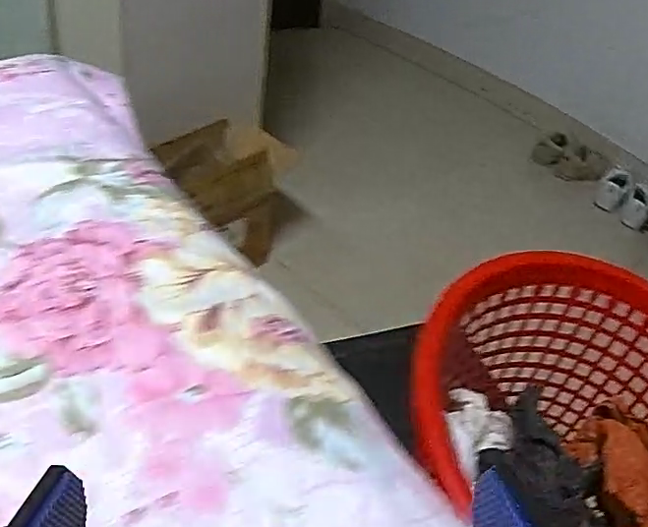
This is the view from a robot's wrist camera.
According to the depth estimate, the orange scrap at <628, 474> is 28 cm from the camera.
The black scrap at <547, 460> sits 28 cm from the camera.
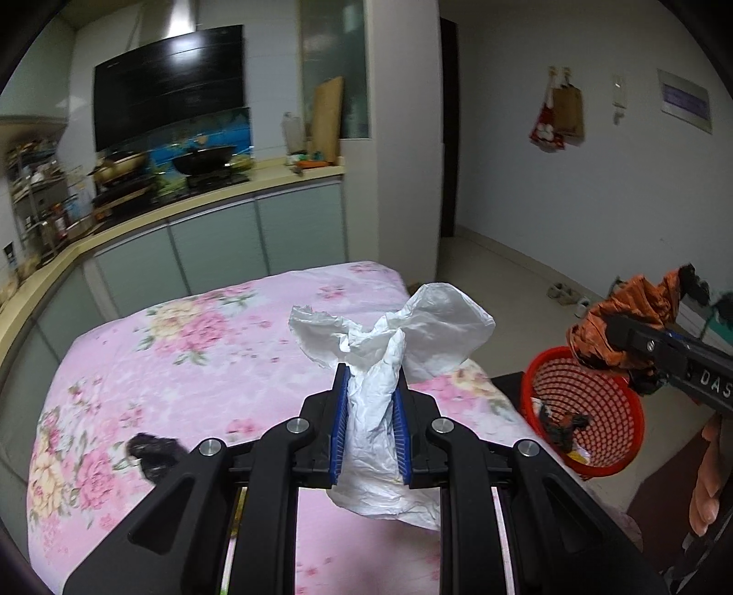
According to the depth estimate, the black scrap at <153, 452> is 17 cm from the camera.
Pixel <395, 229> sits 107 cm from the camera.
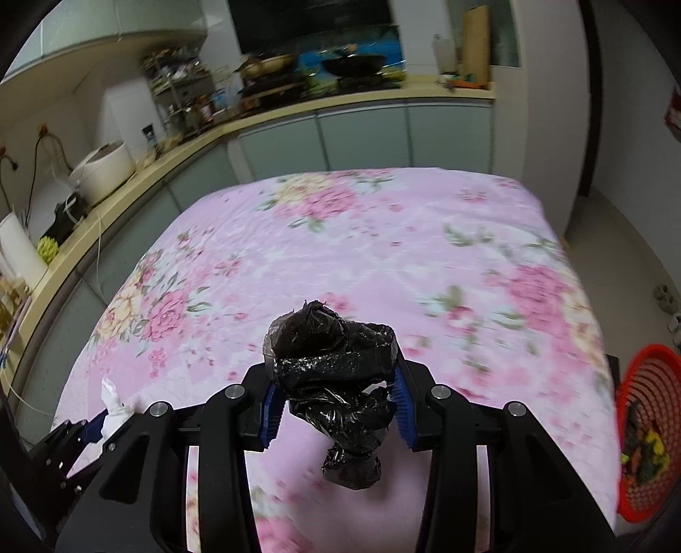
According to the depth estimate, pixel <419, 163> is 101 cm from the camera.
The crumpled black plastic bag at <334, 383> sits 9 cm from the camera.
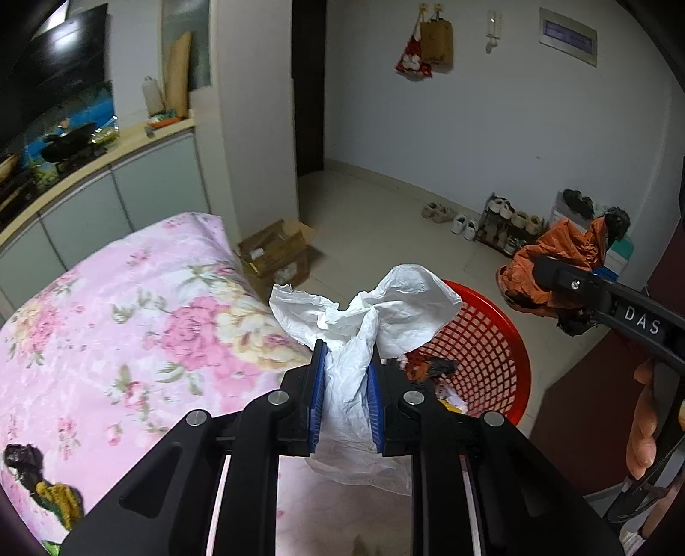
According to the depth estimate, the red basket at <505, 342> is 26 cm from the camera.
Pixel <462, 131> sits 140 cm from the camera.
